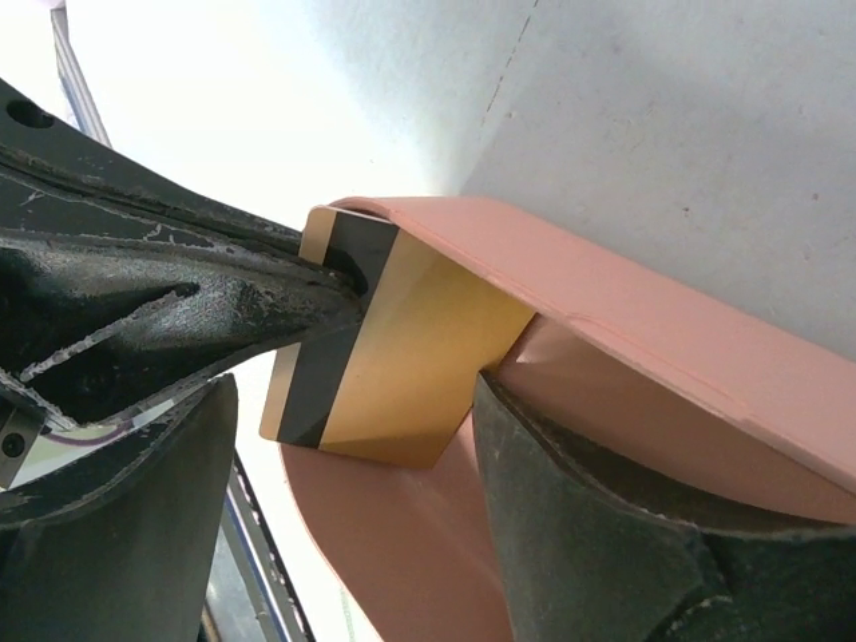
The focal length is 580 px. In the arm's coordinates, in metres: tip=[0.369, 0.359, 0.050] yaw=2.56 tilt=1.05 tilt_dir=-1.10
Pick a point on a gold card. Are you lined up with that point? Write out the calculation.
Gold card: pixel (417, 348)
Spot straight below the gripper: (354, 386)
Error right in the image ≈ 0.013 m
Error up in the image ≈ 0.015 m
Image right, in the arm's axes = (cos(yaw), sin(yaw)) = (cos(2.56), sin(2.56)) = (-0.836, 0.549)
Image up, in the arm's axes = (-sin(yaw), cos(yaw)) = (-0.549, -0.836)
Move = error right * image right + error up * image up = 0.013 * (-0.836, 0.549) + 0.015 * (-0.549, -0.836) = (-0.019, -0.005) m
Goal = tip + move = (0.369, 0.359) + (-0.019, -0.005) = (0.350, 0.354) m
Distance to move = sqrt((-0.019)^2 + (-0.005)^2) = 0.01965 m
Lined up (within 0.02 m)? 0.01965 < 0.02, so yes
